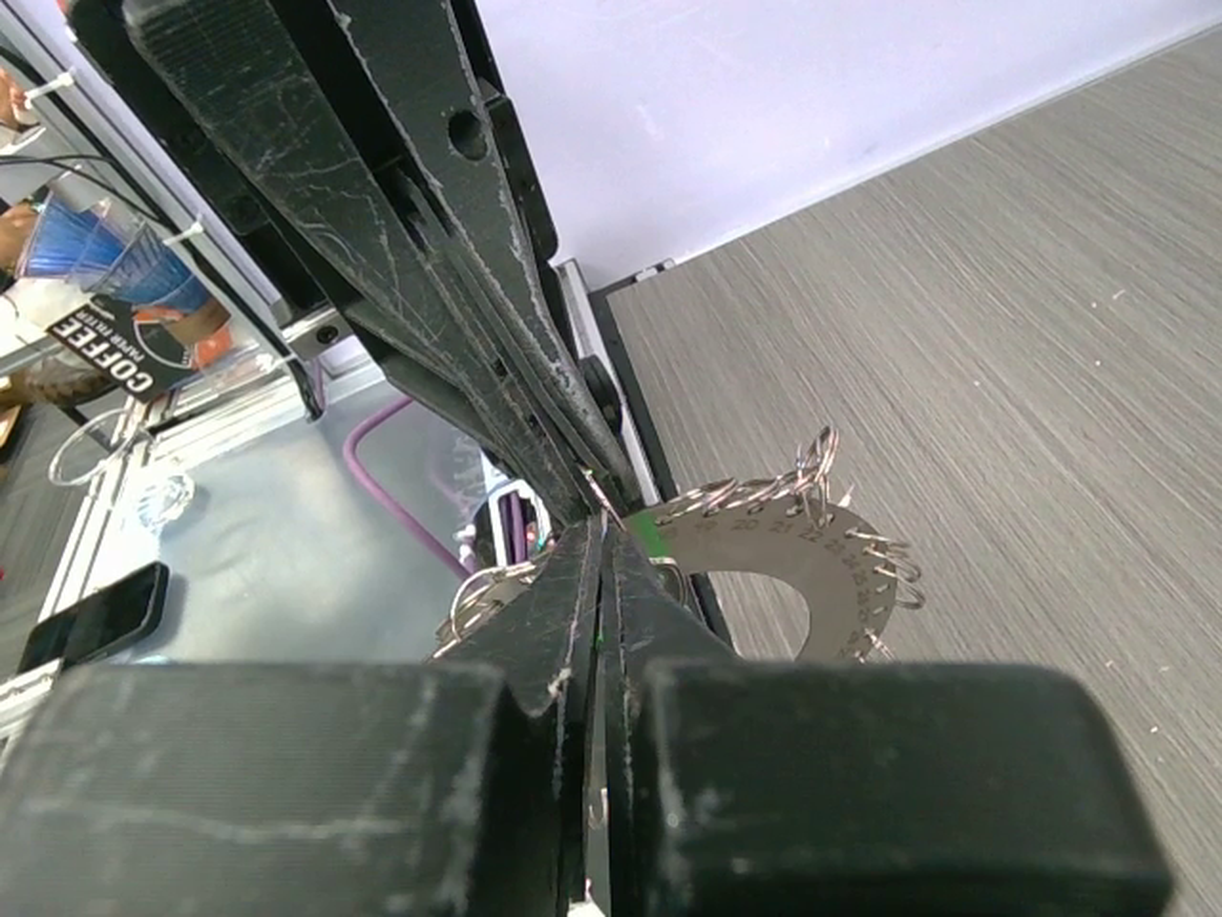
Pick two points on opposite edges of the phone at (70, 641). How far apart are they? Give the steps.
Real size ≈ 14.1 cm
Opposite edges: (17, 670), (167, 590)
Apparent size = sqrt((167 - 17)^2 + (670 - 590)^2) = 170 px
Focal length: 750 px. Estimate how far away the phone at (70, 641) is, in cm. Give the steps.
Distance = focal length * real size / apparent size = 750 * 14.1 / 170 = 62.2 cm
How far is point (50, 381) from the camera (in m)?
1.333
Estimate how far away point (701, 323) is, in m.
0.642
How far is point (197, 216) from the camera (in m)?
0.633
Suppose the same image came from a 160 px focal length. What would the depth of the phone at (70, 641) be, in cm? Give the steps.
Distance = focal length * real size / apparent size = 160 * 14.1 / 170 = 13.3 cm
